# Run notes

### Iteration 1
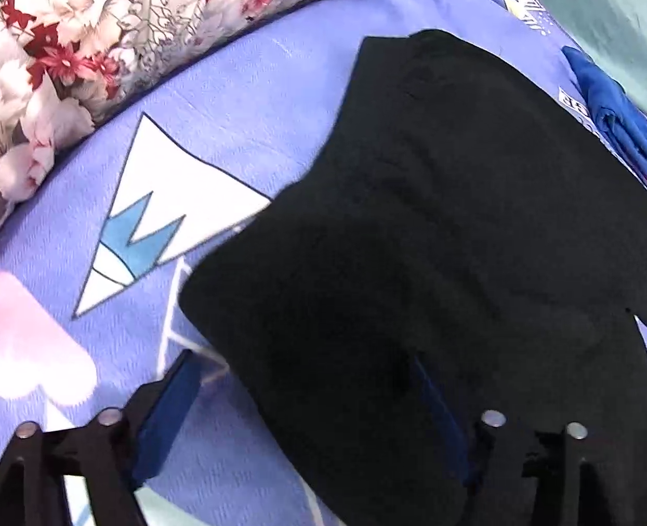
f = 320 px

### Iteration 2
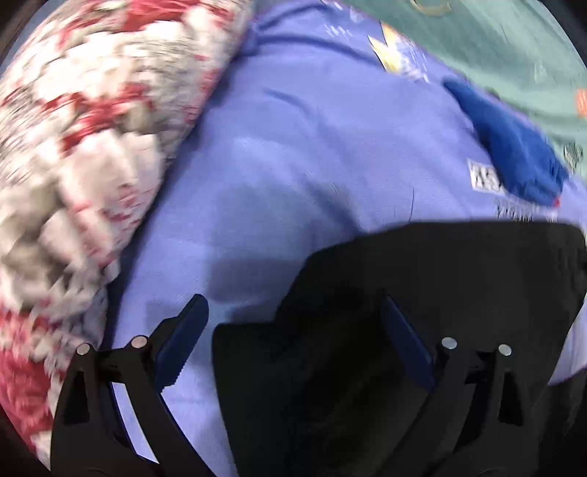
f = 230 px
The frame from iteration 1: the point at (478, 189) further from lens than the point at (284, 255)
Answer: Yep.
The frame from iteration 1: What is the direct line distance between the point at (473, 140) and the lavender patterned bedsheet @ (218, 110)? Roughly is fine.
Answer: ~16 cm
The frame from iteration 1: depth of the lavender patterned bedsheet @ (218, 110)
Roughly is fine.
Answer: I'd estimate 16 cm.
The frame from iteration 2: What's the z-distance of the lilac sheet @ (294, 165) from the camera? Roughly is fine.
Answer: It's 16 cm away.
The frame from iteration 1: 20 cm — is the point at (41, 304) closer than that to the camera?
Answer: Yep.
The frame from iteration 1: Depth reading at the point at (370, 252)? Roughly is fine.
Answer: Close to 14 cm.
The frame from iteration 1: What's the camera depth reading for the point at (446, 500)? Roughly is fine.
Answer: That's 10 cm.
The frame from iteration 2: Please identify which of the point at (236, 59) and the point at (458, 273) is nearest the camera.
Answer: Looks like the point at (458, 273).
